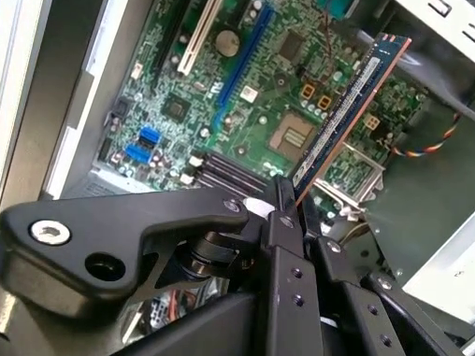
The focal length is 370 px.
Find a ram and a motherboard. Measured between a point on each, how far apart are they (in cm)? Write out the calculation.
Ram: at (348, 117), depth: about 13.4 cm
Motherboard: at (253, 75), depth: about 33.1 cm
Offset in the image plane: about 9.9 cm
Depth offset = 33.1 - 13.4 = 19.7 cm
Total distance = sqrt(offset in the image plane^2 + depth offset^2) = sqrt(9.9^2 + 19.7^2) = 22.0 cm
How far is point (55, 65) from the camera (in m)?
0.177
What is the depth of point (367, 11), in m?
0.189
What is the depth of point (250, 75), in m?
0.331
